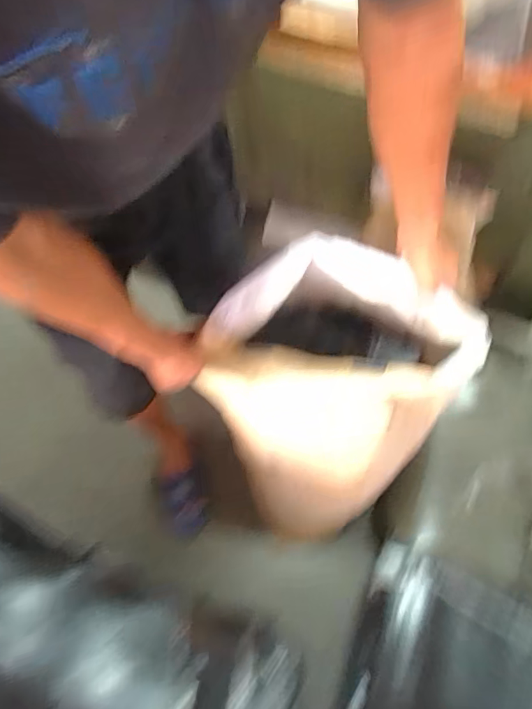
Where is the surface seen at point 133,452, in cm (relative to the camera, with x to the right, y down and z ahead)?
(-34.8, 25.6, 114.4)

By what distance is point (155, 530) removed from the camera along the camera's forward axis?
105.1cm

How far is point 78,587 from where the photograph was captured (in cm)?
66.2

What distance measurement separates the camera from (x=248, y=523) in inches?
41.88

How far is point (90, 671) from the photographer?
58.1 centimetres

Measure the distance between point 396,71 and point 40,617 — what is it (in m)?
0.801

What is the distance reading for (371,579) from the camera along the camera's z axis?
93.3 centimetres

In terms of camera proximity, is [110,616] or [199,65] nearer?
[199,65]

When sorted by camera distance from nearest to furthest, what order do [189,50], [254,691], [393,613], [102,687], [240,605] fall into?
[189,50]
[102,687]
[254,691]
[393,613]
[240,605]

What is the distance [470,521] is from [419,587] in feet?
0.690

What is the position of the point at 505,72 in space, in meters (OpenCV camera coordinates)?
(0.335, -0.396, 0.613)

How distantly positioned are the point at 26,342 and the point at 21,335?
0.104ft

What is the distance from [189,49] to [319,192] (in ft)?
3.609

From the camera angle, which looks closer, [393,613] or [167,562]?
[393,613]

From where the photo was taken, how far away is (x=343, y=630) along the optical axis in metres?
0.889

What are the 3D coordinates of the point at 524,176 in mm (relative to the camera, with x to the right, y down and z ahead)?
(684, -472, 1157)

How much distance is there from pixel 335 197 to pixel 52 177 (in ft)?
3.736

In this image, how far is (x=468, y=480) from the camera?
977 mm

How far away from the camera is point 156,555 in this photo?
101.0 cm

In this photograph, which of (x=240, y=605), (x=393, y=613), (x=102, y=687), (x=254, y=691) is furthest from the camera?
(x=240, y=605)

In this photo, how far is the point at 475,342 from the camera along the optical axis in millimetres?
647

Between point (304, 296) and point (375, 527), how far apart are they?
555 millimetres

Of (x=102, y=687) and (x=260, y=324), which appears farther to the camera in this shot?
(x=260, y=324)
